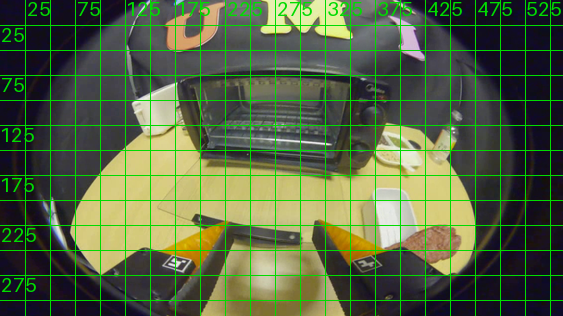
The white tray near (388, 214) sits 21 centimetres from the camera.
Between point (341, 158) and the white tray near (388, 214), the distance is 15 centimetres.
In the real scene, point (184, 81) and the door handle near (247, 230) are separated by 28 centimetres, point to point.
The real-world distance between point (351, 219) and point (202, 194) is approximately 25 centimetres.
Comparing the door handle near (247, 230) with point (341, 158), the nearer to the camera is the door handle near (247, 230).
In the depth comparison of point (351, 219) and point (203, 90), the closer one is point (351, 219).
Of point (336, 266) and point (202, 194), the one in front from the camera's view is point (336, 266).
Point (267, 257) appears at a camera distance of 17 centimetres.
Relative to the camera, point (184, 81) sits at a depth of 21 centimetres.
